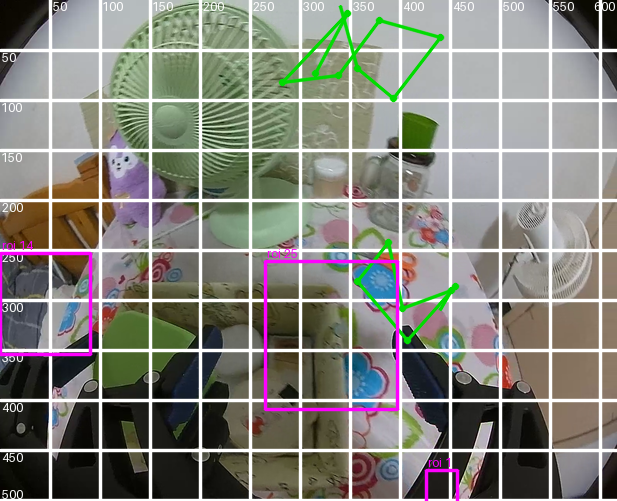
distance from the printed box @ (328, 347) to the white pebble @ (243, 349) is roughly 3.1 inches
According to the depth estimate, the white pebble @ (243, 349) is 7.7 inches from the camera.
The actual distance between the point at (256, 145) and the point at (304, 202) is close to 7.9 inches.
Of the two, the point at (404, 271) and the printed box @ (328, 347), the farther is the point at (404, 271).
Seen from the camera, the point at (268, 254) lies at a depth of 13.2 inches.
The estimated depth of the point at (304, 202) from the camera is 15.3 inches.
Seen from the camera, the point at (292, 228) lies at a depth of 14.1 inches.
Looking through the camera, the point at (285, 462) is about 5.3 inches away.
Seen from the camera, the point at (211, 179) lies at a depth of 9.0 inches.
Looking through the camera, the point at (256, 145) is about 7.6 inches away.
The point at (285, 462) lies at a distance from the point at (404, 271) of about 11.1 inches.
